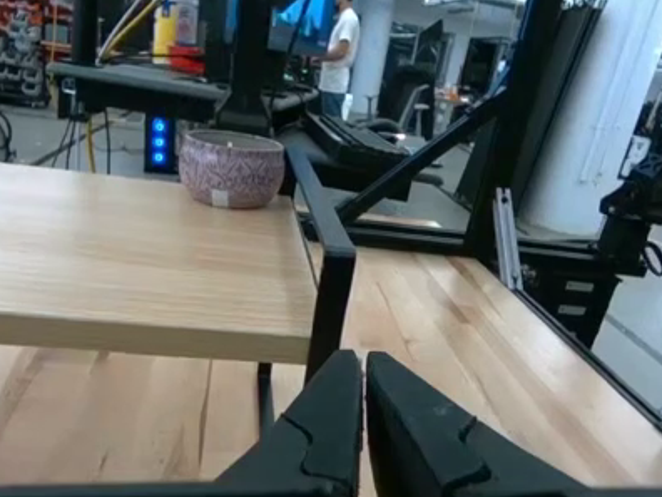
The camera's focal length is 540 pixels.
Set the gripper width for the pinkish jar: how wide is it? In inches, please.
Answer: I'd estimate 2.4 inches.
